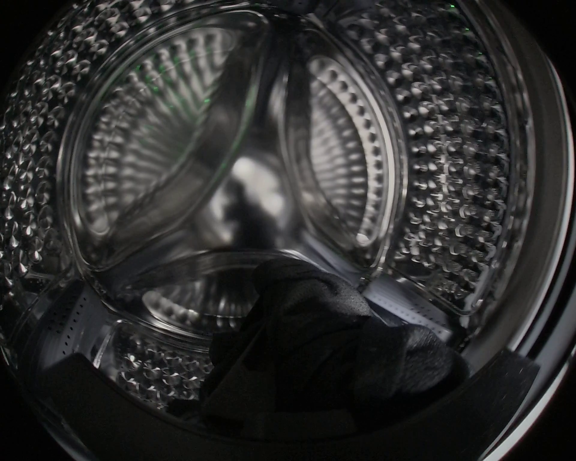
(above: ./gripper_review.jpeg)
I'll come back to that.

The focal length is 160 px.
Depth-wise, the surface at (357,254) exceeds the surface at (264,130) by twelve centimetres.
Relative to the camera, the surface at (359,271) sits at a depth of twenty-six centimetres.
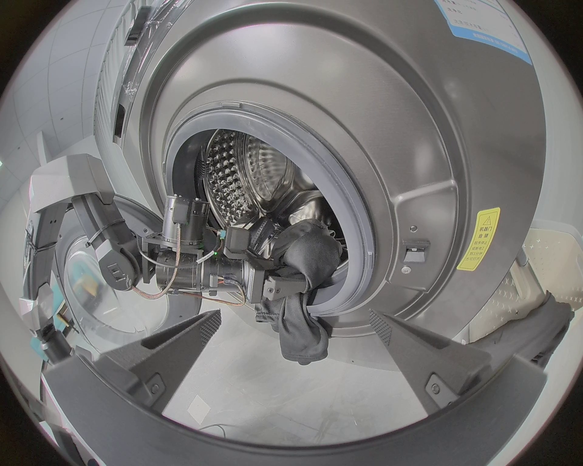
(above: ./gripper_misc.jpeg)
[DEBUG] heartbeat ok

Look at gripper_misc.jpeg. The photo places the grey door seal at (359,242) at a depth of twelve centimetres.
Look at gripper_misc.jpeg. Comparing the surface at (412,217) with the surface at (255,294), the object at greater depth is the surface at (255,294).
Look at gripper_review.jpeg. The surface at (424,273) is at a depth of nineteen centimetres.
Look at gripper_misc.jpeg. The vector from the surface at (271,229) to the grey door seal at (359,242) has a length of forty-six centimetres.
